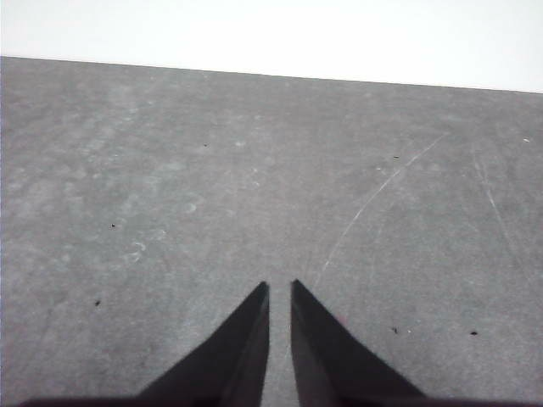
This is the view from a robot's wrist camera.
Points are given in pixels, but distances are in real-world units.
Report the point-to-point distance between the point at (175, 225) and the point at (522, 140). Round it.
about 48 cm
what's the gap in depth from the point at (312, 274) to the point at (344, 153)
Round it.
about 17 cm
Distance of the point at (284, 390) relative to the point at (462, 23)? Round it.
about 64 cm
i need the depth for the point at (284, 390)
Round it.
about 21 cm
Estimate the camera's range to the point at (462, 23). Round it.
about 62 cm
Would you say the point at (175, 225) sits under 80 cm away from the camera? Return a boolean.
true
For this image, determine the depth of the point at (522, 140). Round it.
about 53 cm
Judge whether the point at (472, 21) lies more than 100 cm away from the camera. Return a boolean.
false
